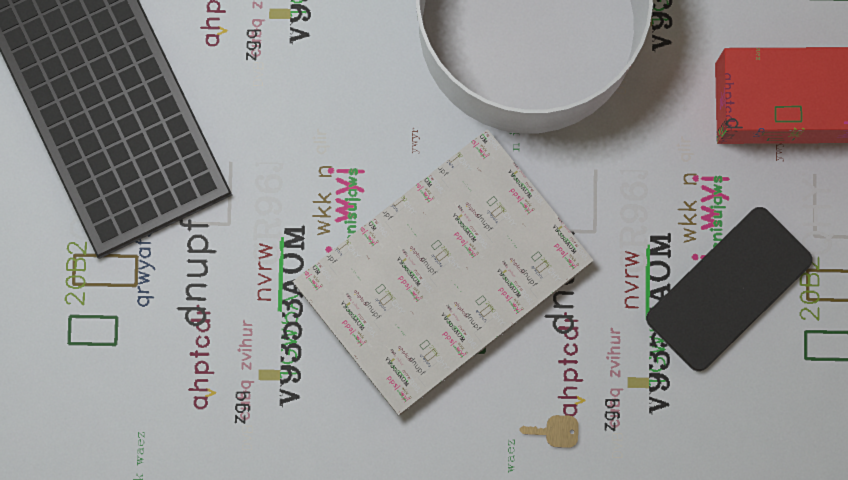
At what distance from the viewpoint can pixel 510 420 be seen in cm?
208.5

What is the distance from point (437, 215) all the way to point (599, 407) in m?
0.219

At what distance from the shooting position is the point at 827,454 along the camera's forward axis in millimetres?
2082

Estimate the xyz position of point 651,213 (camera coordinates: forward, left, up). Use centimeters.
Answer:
(210.9, -20.0, 2.3)

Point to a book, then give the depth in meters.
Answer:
[443,272], 2.079 meters

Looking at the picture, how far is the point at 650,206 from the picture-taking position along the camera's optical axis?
83.08 inches

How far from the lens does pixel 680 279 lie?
2.102 m

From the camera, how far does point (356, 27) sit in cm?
213.0

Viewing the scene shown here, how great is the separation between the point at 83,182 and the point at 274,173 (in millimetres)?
167

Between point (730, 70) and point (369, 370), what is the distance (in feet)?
1.325

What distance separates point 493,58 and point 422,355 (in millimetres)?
273

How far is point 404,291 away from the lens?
6.813ft

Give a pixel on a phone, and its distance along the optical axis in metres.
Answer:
[729,289], 2.093 metres

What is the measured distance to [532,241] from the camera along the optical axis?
2.083m

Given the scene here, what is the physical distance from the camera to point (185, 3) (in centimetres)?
213.2

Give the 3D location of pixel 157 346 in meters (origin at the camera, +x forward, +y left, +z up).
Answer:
(2.093, 0.233, -0.093)
